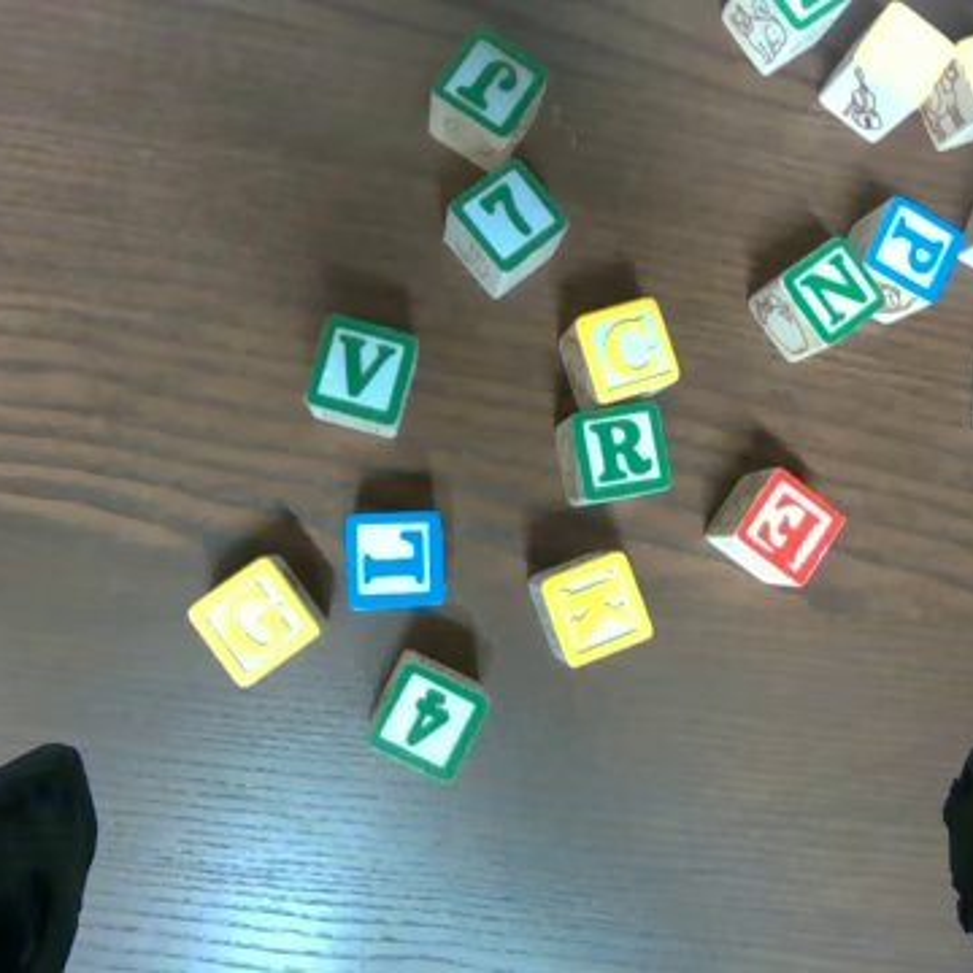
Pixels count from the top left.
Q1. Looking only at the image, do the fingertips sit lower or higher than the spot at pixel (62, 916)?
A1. Higher.

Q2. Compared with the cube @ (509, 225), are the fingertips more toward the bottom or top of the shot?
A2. Bottom.

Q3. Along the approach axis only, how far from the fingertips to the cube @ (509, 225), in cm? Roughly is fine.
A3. Roughly 23 centimetres.

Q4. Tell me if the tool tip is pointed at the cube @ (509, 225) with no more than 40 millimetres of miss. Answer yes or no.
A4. yes

